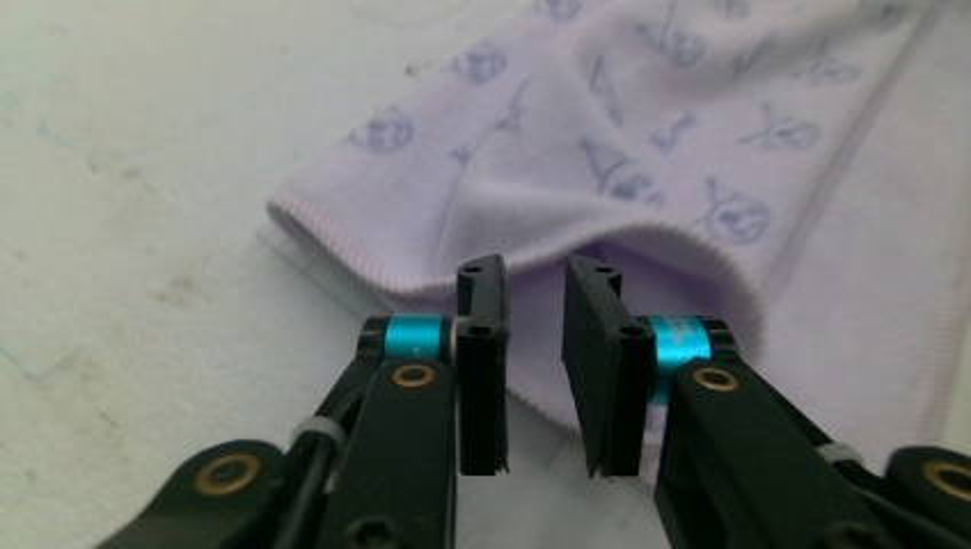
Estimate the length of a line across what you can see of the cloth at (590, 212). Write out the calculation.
Real size ≈ 18.7 cm
Opposite edges: (271, 212), (811, 212)
Size in pixels = 811 - 271 = 540 px
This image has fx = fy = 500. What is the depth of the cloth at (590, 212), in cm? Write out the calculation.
Distance from the camera = focal length * real size / size in pixels = 500 * 18.7 / 540 = 17.3 cm
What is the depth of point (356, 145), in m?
0.171
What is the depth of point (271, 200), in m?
0.147
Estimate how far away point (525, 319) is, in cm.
14.2
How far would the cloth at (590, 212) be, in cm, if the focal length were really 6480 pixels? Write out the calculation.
Distance from the camera = focal length * real size / size in pixels = 6480 * 18.7 / 540 = 224.4 cm
